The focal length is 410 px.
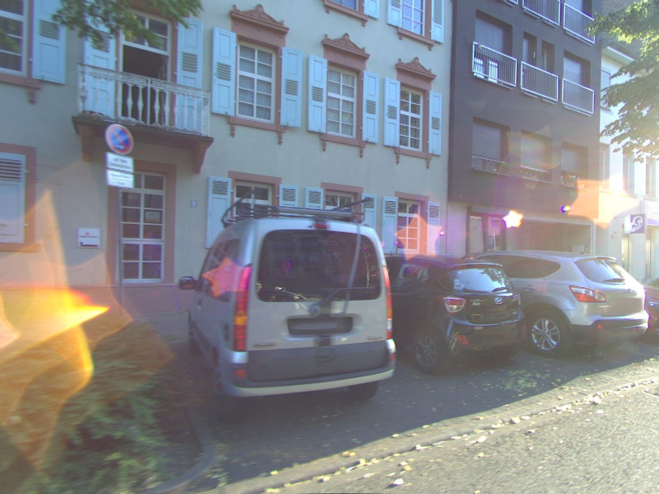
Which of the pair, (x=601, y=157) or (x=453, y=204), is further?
(x=601, y=157)

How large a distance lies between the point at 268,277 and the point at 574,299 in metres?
4.73

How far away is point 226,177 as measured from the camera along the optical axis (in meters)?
9.72

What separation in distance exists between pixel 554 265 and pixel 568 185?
12.1 metres

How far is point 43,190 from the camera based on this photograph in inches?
321

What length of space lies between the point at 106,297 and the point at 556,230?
18023 mm

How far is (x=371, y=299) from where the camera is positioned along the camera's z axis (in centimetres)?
371

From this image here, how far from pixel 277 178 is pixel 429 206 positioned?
5.13m

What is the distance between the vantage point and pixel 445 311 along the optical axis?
5.05 meters

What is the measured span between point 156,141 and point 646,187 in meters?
22.5

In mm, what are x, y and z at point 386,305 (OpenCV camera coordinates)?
(557, 544, 3892)

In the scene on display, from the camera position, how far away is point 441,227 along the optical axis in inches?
515

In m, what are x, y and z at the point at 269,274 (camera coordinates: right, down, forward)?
(-0.49, 0.22, 3.32)

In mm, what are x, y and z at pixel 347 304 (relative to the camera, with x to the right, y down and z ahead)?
(159, 483, 3549)

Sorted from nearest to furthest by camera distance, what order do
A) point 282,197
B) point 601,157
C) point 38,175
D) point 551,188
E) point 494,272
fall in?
point 494,272 → point 38,175 → point 282,197 → point 551,188 → point 601,157

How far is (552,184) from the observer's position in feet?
51.3

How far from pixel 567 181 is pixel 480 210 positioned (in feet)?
16.5

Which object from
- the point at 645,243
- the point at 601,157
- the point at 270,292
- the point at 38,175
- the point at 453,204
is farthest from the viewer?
the point at 645,243

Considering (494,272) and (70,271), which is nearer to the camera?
(494,272)

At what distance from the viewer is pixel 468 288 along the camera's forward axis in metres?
5.23

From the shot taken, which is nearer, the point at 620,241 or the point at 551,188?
the point at 551,188

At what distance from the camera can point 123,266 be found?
9.08 meters

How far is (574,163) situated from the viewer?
1671 centimetres
